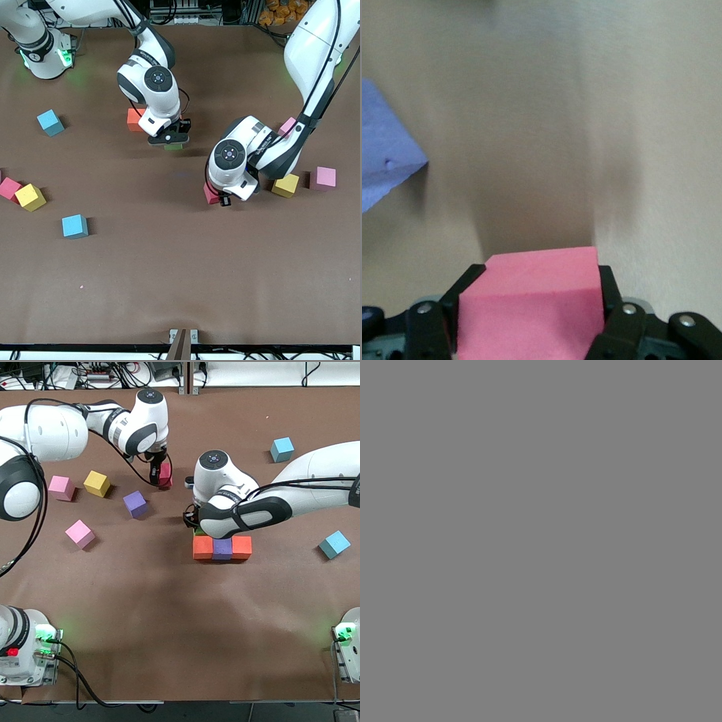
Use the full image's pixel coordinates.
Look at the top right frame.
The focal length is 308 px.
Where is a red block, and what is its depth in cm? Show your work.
Location: (533, 297)
Edge pixels: (459, 303), (603, 303)
Apparent size = 603 - 459 = 144 px
Real size ≈ 5.6 cm
Depth = focal length · real size / apparent size = 308 · 5.6 / 144 = 12.0 cm
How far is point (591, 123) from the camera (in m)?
0.18
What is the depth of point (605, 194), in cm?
18.1
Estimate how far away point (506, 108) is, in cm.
17.9
